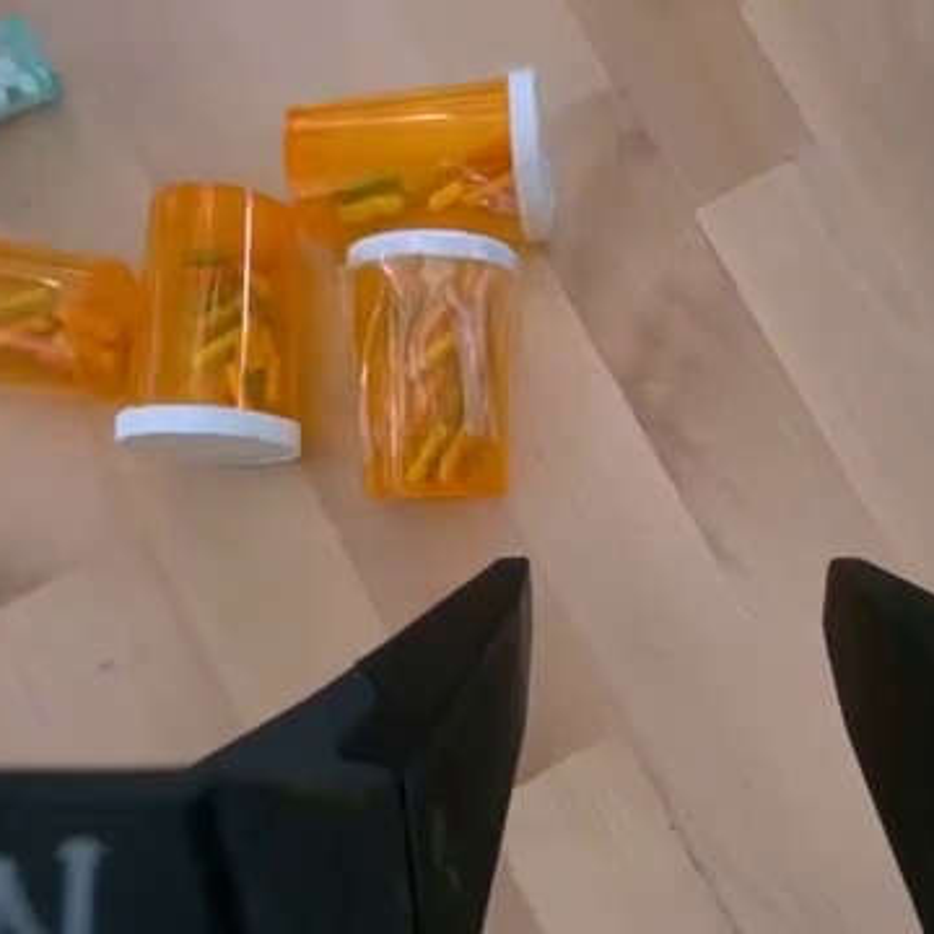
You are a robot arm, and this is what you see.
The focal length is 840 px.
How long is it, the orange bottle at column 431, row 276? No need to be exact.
about 0.07 m
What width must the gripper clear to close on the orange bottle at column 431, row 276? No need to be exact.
about 0.04 m
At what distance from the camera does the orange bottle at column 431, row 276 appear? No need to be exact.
about 0.21 m
